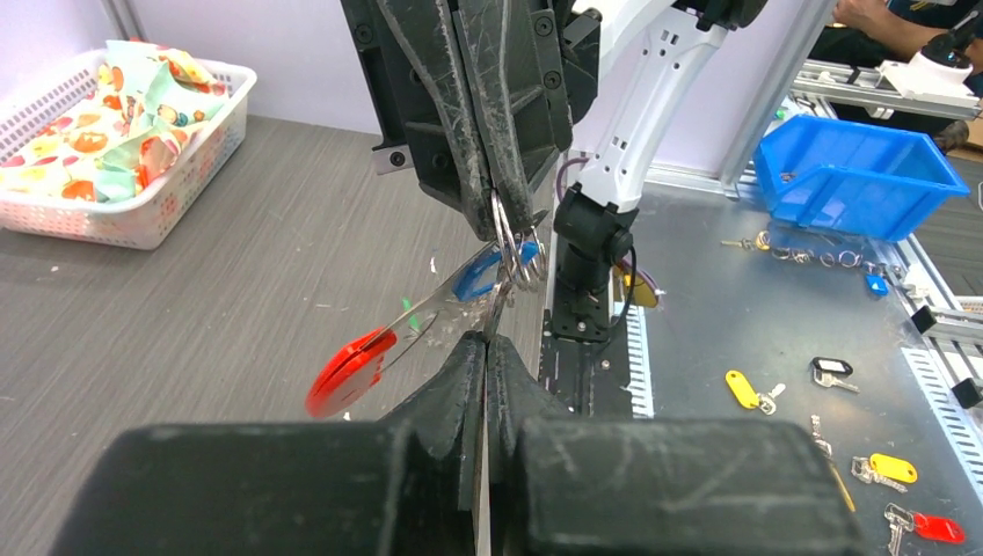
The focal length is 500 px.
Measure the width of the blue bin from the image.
181 mm.
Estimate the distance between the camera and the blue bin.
714 mm.
